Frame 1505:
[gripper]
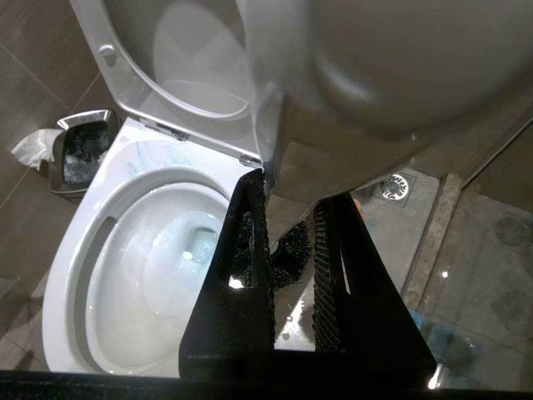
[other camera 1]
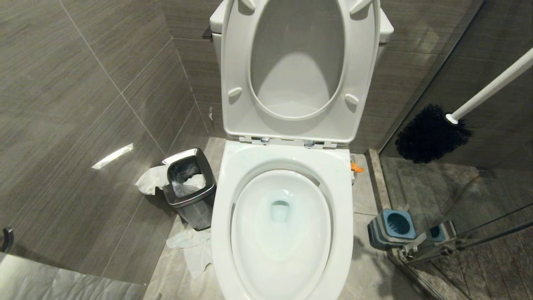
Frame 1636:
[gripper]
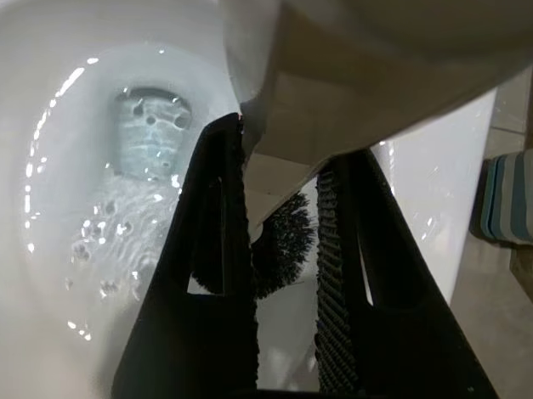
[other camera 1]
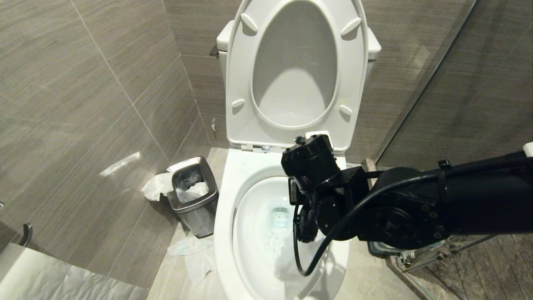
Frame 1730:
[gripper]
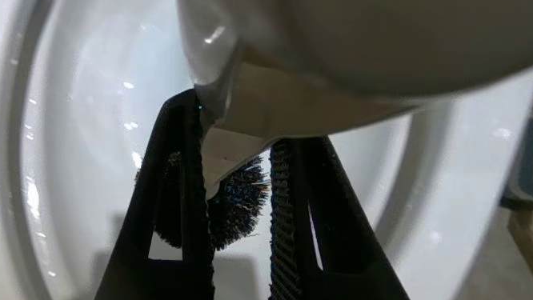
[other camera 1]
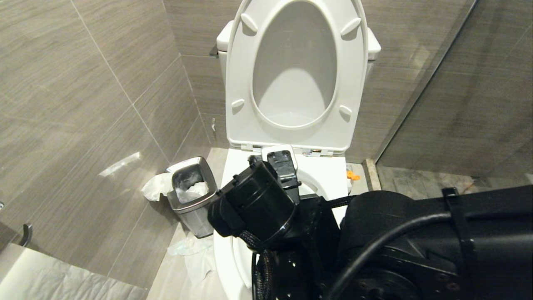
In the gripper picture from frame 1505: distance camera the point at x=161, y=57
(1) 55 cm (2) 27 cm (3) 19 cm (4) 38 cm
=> (1)
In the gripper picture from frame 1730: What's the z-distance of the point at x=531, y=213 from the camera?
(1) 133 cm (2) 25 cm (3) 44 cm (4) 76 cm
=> (4)
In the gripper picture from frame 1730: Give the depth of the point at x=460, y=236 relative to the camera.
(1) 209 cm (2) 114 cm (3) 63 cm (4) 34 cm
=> (4)
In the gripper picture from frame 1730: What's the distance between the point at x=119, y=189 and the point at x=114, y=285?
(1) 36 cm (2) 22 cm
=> (1)
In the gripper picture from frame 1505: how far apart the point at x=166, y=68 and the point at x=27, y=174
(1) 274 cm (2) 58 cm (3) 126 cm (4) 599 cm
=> (2)
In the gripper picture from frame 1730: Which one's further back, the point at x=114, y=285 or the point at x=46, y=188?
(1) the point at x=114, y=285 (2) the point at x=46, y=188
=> (2)
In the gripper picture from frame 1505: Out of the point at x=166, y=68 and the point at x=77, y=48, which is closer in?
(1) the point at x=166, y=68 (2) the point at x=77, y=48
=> (1)
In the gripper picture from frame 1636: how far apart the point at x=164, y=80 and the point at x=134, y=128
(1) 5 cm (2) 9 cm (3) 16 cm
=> (1)
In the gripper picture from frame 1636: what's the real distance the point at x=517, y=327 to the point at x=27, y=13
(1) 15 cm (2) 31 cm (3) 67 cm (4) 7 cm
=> (3)
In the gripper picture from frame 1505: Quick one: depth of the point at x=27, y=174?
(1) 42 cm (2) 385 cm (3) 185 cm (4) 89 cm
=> (4)
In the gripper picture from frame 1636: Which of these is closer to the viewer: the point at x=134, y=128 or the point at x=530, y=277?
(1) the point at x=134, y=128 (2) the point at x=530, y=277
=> (1)
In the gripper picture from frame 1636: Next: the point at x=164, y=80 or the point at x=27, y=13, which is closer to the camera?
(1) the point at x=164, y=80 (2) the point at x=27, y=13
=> (2)
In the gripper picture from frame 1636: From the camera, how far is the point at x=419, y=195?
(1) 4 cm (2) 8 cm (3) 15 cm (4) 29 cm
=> (4)
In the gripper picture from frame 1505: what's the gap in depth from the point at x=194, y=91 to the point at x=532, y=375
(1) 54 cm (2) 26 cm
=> (2)
